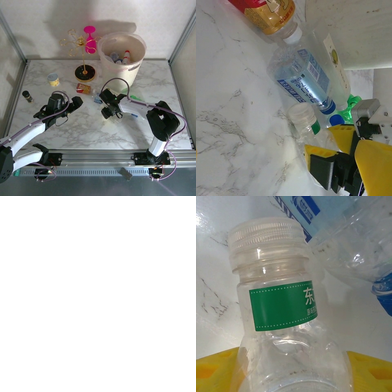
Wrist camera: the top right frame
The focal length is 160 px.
Question: fingertips—the blue-labelled bottle at 307,83 distance?
Answer: The blue-labelled bottle at 307,83 is located 6.0 in from the end effector's fingertips.

